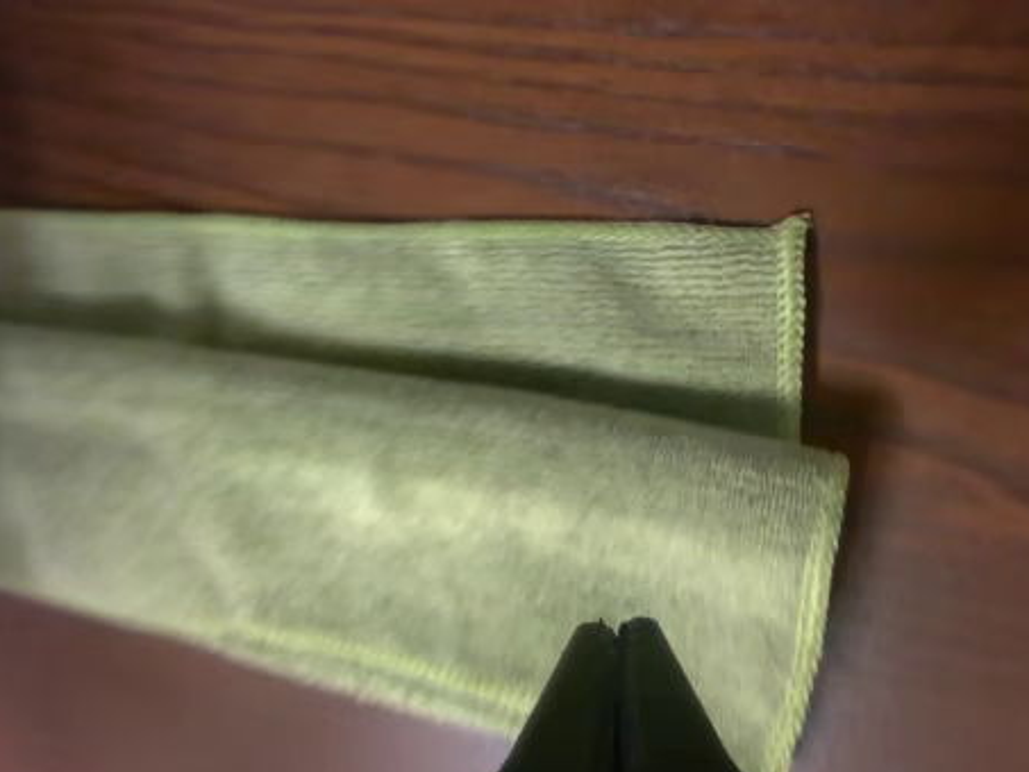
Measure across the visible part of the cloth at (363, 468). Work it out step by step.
Actual size ≈ 13.3 cm
Opposite edges: (361, 695), (367, 225)
Size in pixels = √((367 - 361)² + (695 - 225)²) = 470 px
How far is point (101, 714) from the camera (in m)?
0.263
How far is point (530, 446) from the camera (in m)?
0.168
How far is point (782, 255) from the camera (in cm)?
15.0
